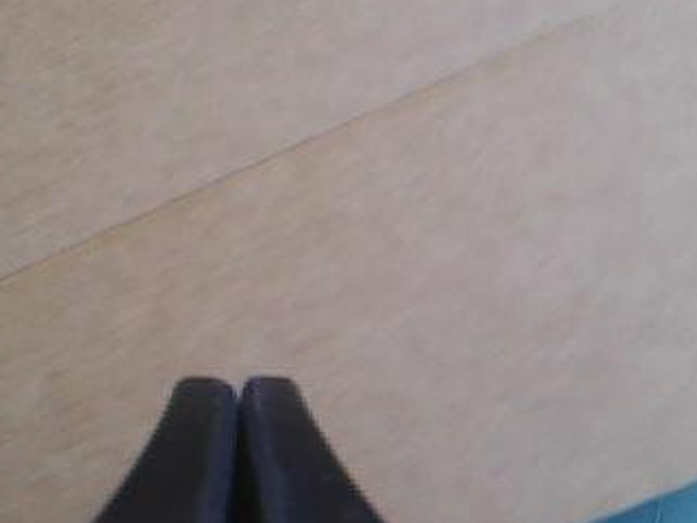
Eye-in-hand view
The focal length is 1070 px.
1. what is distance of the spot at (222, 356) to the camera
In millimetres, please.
281
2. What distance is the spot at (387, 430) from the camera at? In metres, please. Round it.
0.28
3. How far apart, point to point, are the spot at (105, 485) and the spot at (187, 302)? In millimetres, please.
51
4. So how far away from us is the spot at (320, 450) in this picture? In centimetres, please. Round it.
10
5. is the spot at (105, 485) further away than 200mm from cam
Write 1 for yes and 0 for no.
1
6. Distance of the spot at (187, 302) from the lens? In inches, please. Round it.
11
